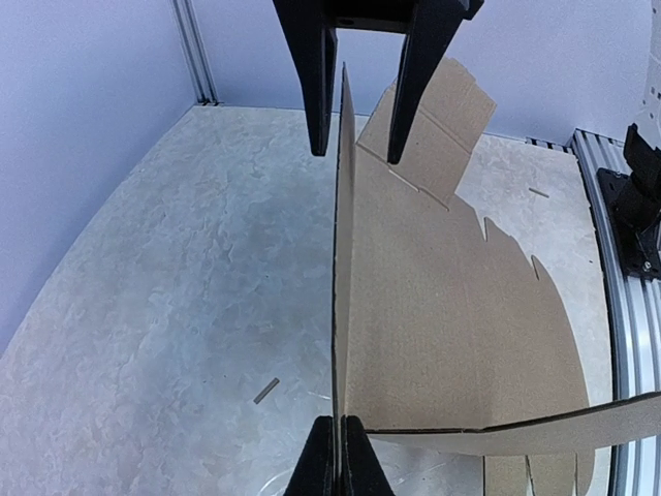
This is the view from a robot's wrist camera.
**Question:** Tell which is farther away: the spot at [175, 412] or the spot at [586, 155].
**Answer:** spot at [586, 155]

**Question:** Compute the depth of the spot at [577, 200] in camera coordinates. (in mm) Digits only.
**Answer:** 426

**Question:** please estimate depth for the spot at [548, 47]
(in mm) Digits only.
**Answer:** 435

**Question:** Check whether the distance from the camera to the spot at [102, 95] exceeds 1000 millimetres. Answer yes or no.
**Answer:** no

**Question:** Where along the depth axis is the spot at [42, 133], counting from the camera, in mm? Digits only.
**Answer:** 374

**Question:** How far is the spot at [189, 291] from me, looking through this camera, in mm? Digits only.
**Answer:** 384

